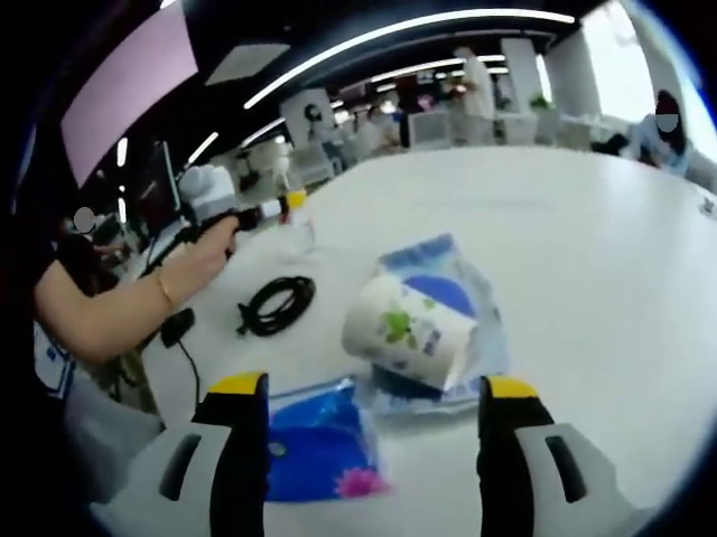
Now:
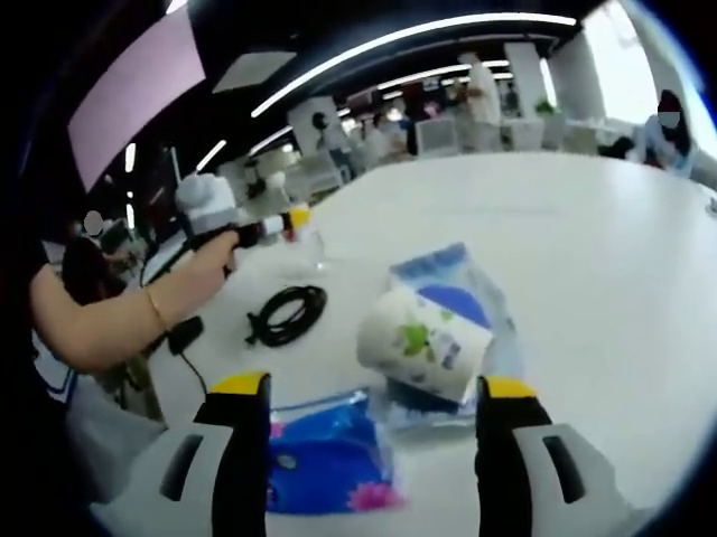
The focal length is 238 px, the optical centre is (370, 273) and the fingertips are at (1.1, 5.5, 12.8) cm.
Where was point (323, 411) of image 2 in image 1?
[311, 398]
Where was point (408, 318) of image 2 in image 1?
[391, 306]
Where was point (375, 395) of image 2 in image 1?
[361, 382]
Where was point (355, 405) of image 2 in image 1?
[342, 392]
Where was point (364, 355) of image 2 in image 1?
[349, 343]
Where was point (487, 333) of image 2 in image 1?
[471, 322]
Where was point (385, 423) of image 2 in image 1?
[370, 409]
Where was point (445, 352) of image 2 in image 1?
[426, 339]
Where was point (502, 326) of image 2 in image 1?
[488, 315]
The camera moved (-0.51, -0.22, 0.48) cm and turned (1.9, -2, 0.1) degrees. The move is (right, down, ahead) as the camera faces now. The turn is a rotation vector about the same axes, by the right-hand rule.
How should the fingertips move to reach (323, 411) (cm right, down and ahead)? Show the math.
Same point in image 1: (311, 398)
Lens distortion: too large to triangulate
Depth by eye: about 17.8 cm
Right of the camera: about -4.1 cm
Down from the camera: about 12.0 cm
From the fingertips = (right, down, depth) - fingertips = (-4.1, 12.0, 17.8) - (1.1, 5.5, 12.8) = (-5.2, 6.5, 5.0) cm
If I closed now, would that point be between the fingertips? no
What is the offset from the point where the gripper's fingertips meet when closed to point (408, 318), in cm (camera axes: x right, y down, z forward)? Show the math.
Same point in image 1: (391, 306)
Lens distortion: small
Corrected for the turn = (391, 306) rotated by (-1.9, 2, -0.1) degrees = (400, 314)
Parallax in x = 400 - 408 = -8 px, too small to triangulate
Depth by eye: about 15.3 cm
Right of the camera = (x - centre x) * depth / focal length = (408 - 370) * 15.3 / 238 = 2.4 cm
Down from the camera = (y - centre y) * depth / focal length = (318 - 273) * 15.3 / 238 = 2.9 cm
From the fingertips = (right, down, depth) - fingertips = (2.4, 2.9, 15.3) - (1.1, 5.5, 12.8) = (1.3, -2.6, 2.5) cm
If I closed now, would that point be between the fingertips? no
